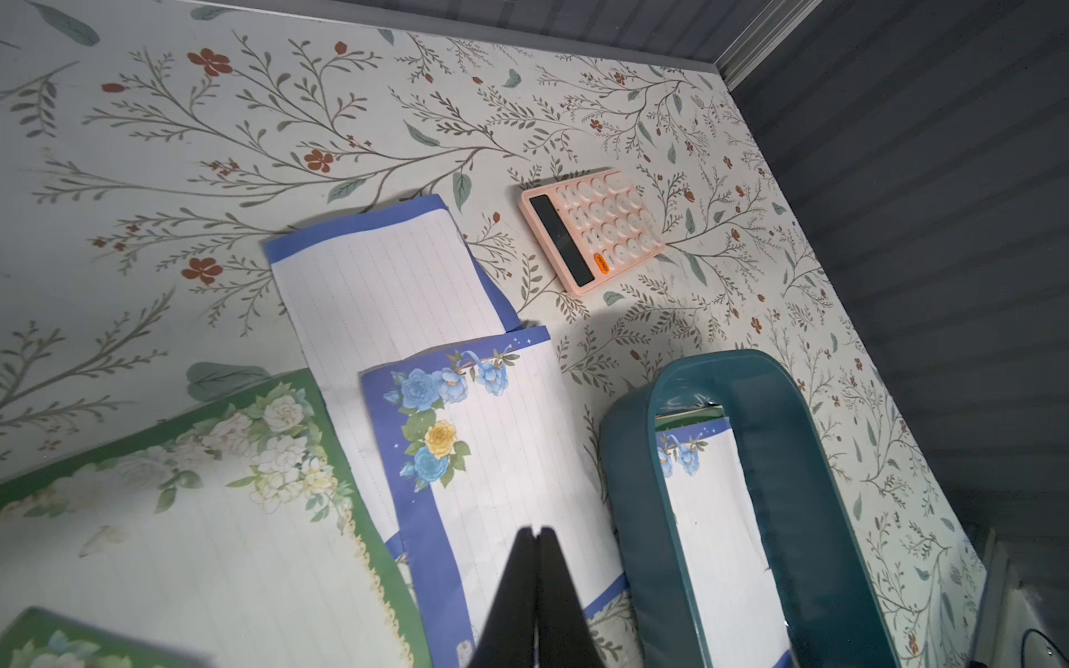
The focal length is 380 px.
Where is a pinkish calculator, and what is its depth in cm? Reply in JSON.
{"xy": [588, 216], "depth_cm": 30.6}
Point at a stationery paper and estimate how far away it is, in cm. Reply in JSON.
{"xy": [476, 427], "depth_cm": 22.1}
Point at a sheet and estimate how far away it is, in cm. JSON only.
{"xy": [732, 583], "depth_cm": 27.7}
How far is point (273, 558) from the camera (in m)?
0.165
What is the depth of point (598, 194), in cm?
32.3
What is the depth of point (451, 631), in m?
0.186
